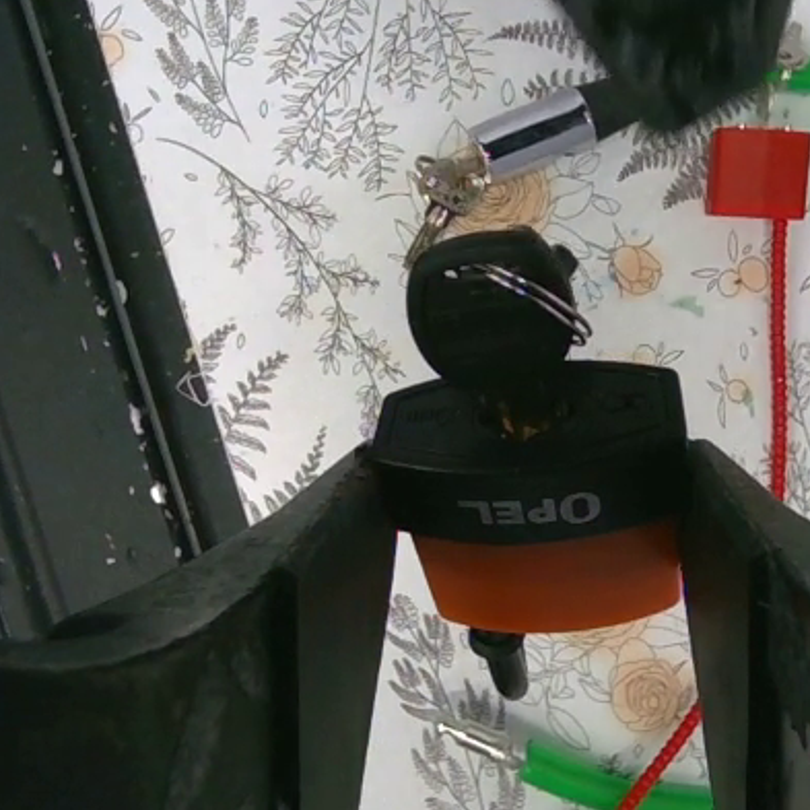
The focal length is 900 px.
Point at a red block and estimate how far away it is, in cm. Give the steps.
Location: (759, 155)
Edge pixels: (709, 169), (806, 176)
Apparent span = √((806 - 709)² + (176 - 169)²) = 97 px
Real span ≈ 3.4 cm
Depth = focal length × real span / apparent span = 900 × 3.4 / 97 = 31.5 cm
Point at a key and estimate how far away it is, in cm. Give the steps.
Location: (497, 326)
Edge pixels: (427, 254), (564, 360)
Apparent span = √((564 - 427)² + (360 - 254)²) = 173 px
Real span ≈ 2.4 cm
Depth = focal length × real span / apparent span = 900 × 2.4 / 173 = 12.5 cm
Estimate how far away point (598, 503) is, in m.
0.12
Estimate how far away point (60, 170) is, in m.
0.29
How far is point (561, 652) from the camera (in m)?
0.32
